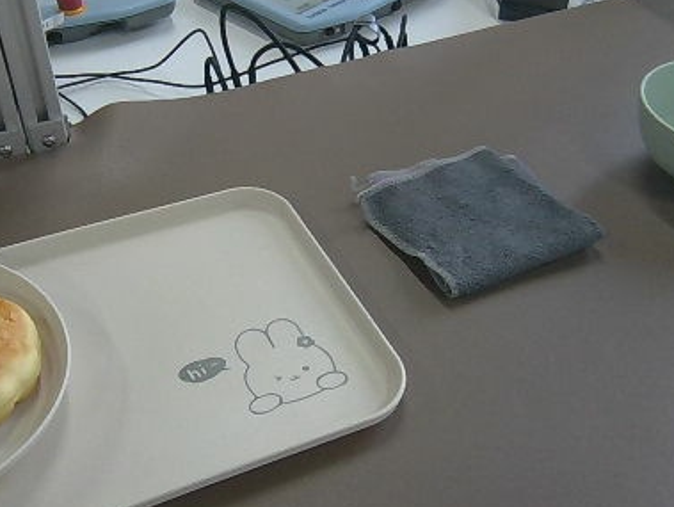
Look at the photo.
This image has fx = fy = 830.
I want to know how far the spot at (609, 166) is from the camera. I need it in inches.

25

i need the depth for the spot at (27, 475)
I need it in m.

0.42

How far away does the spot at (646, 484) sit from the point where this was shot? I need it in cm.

43

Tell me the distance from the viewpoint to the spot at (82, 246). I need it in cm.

55

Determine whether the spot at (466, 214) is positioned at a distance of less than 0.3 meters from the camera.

no

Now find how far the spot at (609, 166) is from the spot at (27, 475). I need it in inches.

18

